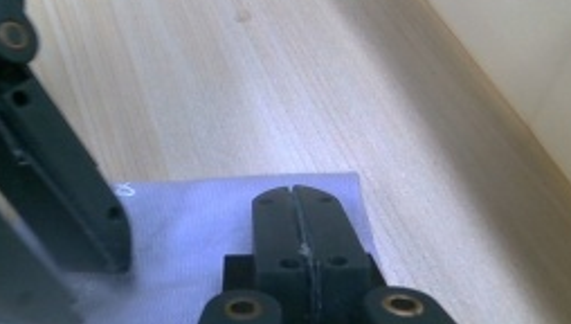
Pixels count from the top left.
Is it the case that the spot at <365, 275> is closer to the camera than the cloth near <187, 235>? Yep
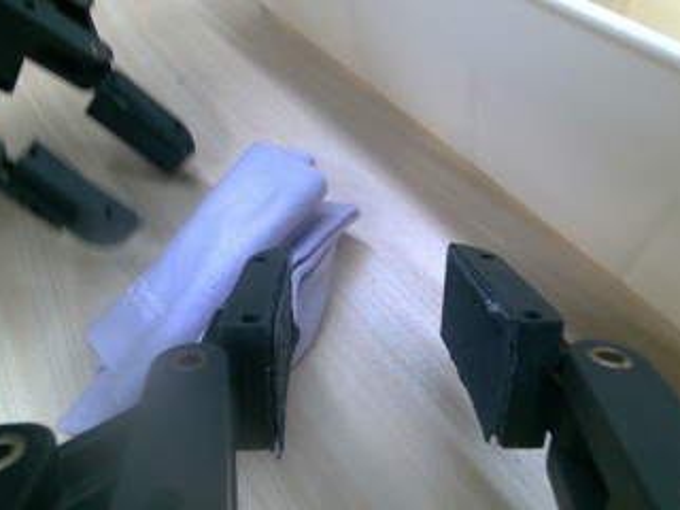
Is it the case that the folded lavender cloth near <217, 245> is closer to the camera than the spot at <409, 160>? Yep
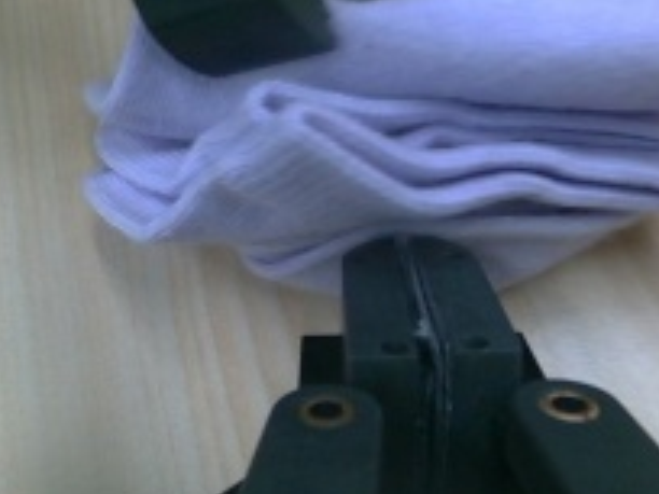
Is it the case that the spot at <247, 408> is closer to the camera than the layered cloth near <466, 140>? Nope
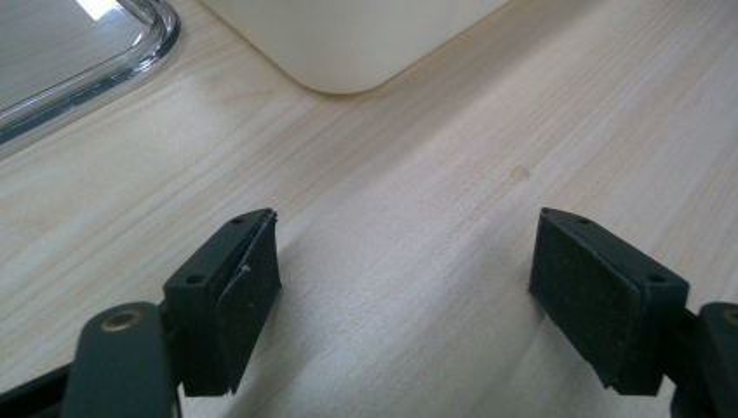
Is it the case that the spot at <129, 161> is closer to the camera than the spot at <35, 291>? Nope
